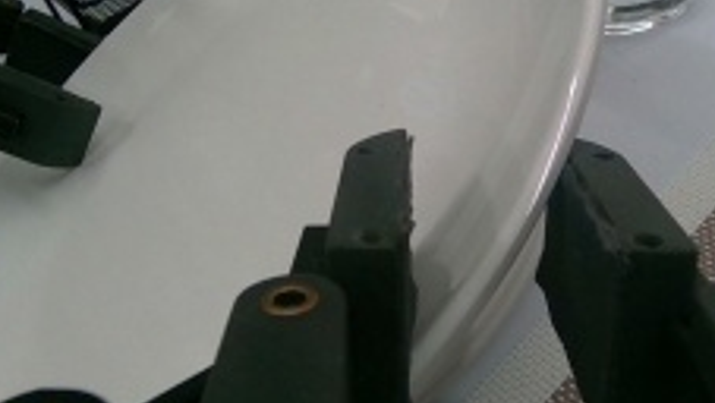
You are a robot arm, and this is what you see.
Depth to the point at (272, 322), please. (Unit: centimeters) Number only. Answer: 6.8
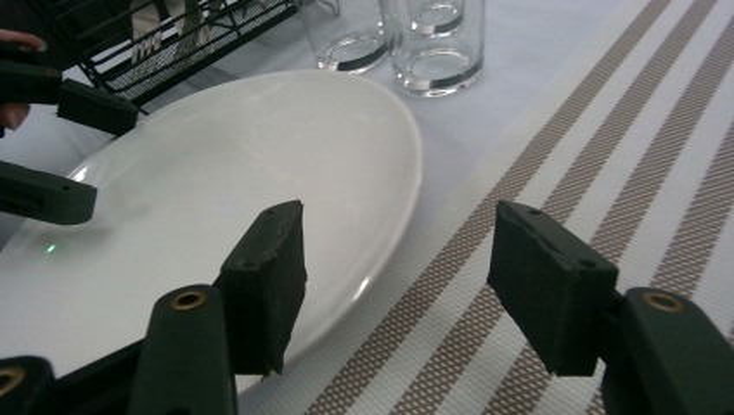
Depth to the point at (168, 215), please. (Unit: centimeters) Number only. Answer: 21.0
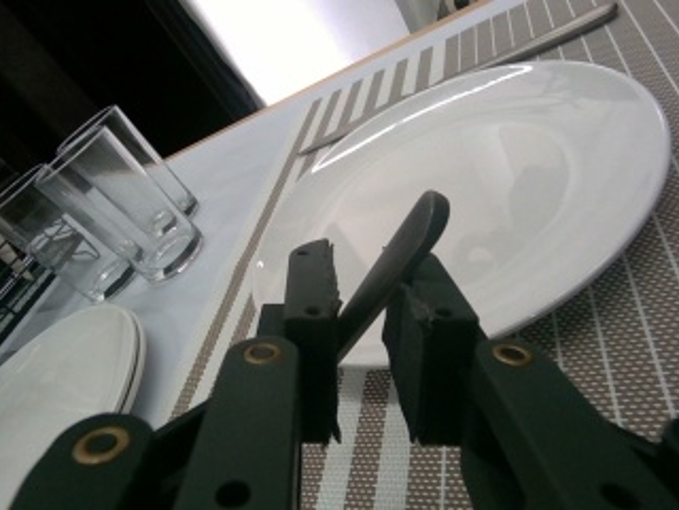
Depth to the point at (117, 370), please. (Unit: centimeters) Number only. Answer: 25.5
